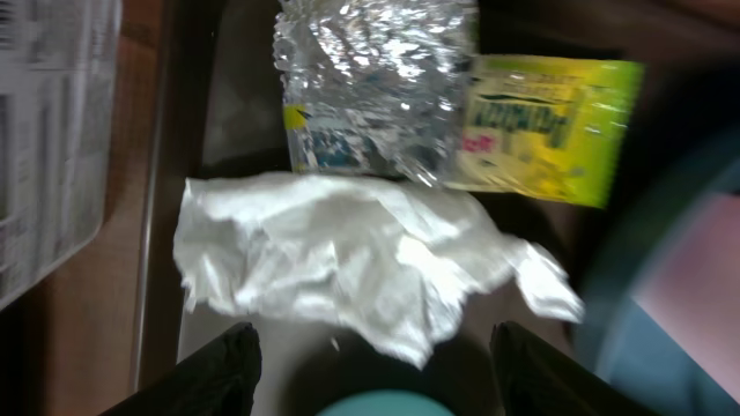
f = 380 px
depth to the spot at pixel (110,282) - 159 mm
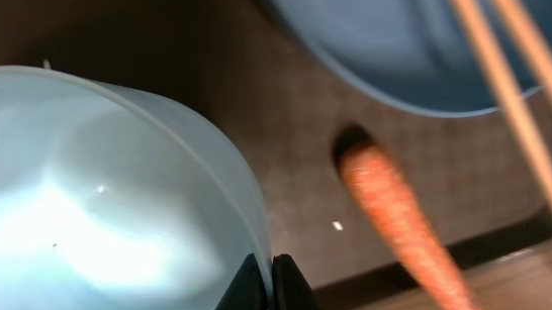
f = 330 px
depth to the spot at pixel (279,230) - 174 mm
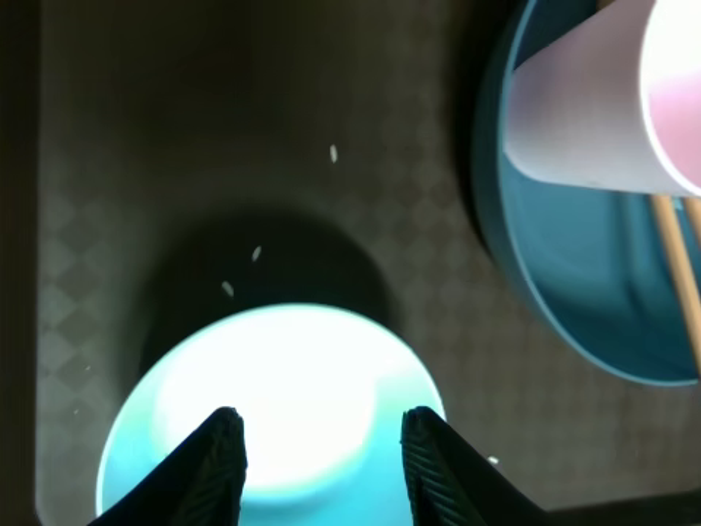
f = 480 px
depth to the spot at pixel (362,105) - 200 mm
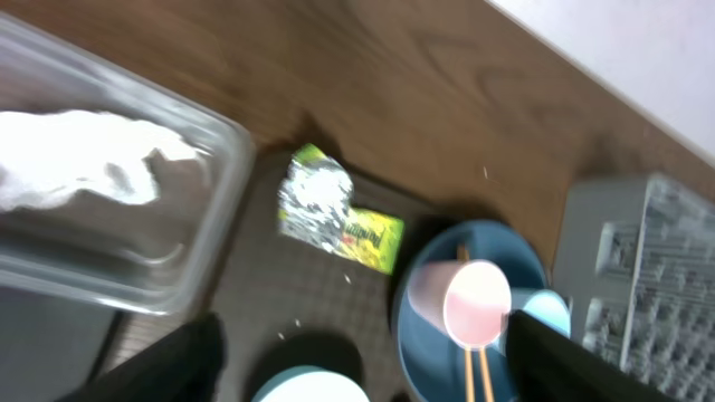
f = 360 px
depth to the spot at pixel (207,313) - 316 mm
